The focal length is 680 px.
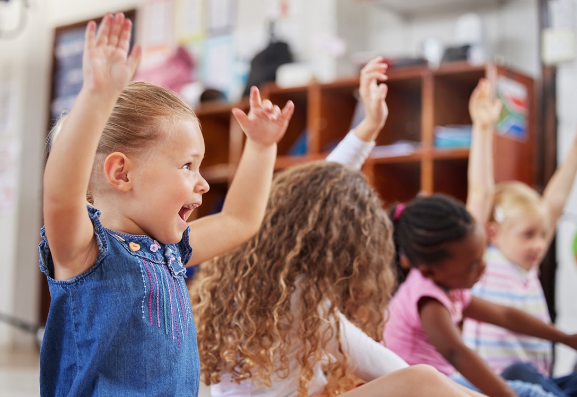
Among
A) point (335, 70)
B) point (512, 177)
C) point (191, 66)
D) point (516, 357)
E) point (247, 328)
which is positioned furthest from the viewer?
point (191, 66)

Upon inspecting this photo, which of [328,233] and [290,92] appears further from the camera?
[290,92]

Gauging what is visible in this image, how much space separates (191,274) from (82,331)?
2.82 meters

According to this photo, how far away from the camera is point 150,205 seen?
3.02 feet

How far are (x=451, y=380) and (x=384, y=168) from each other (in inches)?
87.0

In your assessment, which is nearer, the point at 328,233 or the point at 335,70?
the point at 328,233

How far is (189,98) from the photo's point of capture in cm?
409

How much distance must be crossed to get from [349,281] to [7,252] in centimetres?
397

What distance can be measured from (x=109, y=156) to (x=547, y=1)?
281 centimetres

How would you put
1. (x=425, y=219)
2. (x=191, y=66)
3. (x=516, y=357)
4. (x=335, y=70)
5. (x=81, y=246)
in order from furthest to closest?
(x=191, y=66) > (x=335, y=70) > (x=516, y=357) > (x=425, y=219) > (x=81, y=246)

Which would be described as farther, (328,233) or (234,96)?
(234,96)

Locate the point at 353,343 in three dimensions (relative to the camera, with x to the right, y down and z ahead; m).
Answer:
(0.12, 0.28, 1.29)

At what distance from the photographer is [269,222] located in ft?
4.56

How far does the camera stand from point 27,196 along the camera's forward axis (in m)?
4.75

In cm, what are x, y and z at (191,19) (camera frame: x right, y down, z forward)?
(-64, -118, 446)

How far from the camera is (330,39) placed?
3.64 meters

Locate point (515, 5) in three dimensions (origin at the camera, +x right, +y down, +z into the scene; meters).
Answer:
(1.10, -0.94, 3.29)

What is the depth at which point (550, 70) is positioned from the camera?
313cm

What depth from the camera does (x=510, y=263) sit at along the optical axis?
232cm

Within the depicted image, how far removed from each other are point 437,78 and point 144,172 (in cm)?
241

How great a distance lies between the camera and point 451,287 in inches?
64.4

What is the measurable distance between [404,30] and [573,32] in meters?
0.88

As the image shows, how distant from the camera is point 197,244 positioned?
1138 millimetres
